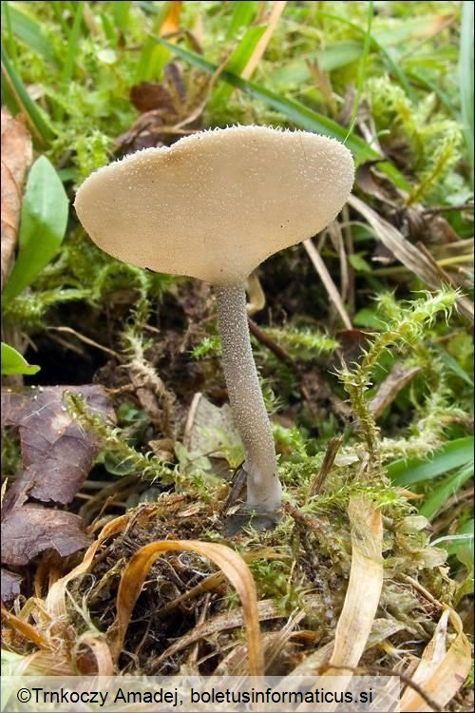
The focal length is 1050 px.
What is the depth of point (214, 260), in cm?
13.3
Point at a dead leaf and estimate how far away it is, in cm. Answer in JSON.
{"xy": [360, 587], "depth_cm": 12.7}
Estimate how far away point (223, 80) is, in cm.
20.1
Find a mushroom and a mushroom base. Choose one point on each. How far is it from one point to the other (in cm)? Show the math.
Mushroom: pixel (223, 237), depth ≈ 12.9 cm
Mushroom base: pixel (248, 400), depth ≈ 14.0 cm
Gap across the image ≈ 2.1 cm
Depth gap = 14.0 − 12.9 = 1.1 cm
Distance = √(gap across the image² + depth gap²) = √(2.1² + 1.1²) = 2.4 cm
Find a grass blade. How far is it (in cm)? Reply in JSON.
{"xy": [293, 111], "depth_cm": 19.0}
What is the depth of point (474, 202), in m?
0.201
